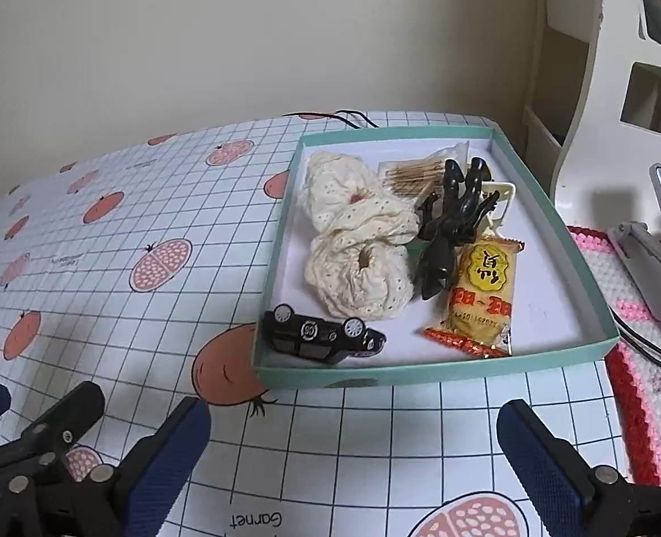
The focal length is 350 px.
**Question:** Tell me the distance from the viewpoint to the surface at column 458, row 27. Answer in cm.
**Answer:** around 42.4 cm

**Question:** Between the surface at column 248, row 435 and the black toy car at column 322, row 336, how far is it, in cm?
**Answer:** around 7.6 cm

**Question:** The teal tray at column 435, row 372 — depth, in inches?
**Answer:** around 7.0 in

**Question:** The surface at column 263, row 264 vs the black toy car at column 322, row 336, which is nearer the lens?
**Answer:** the black toy car at column 322, row 336

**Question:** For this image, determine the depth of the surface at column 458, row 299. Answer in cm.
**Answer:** around 20.3 cm

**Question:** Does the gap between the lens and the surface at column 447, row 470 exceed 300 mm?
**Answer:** no

